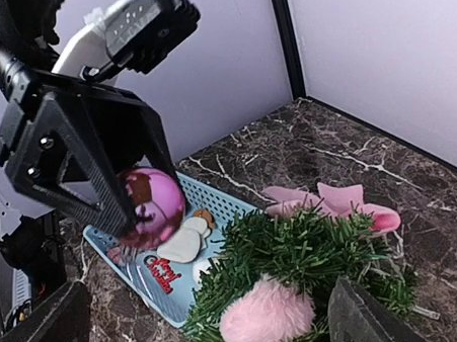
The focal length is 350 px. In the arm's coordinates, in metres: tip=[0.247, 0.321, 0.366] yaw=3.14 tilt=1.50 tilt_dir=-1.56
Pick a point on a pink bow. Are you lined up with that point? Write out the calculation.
Pink bow: at (335, 201)
Where the gripper would land, going straight down: below the picture
Gap right in the picture ≈ 0.076 m
Gap up in the picture ≈ 0.146 m
Picture right, in the arm's axes = (cos(yaw), sin(yaw)) = (cos(3.14), sin(3.14)) = (-1.000, 0.002)
Picture up, in the arm's axes = (-sin(yaw), cos(yaw)) = (-0.002, -1.000)
Move = gap right × picture right + gap up × picture up = 0.076 × (-1.000, 0.002) + 0.146 × (-0.002, -1.000) = (-0.076, -0.146) m
Goal = tip + move = (0.247, 0.321) + (-0.076, -0.146) = (0.171, 0.175) m
Distance to move = √((-0.076)² + (-0.146)²) = 0.165 m
Lined up (within 0.02 m)? 0.165 ≥ 0.02, so no
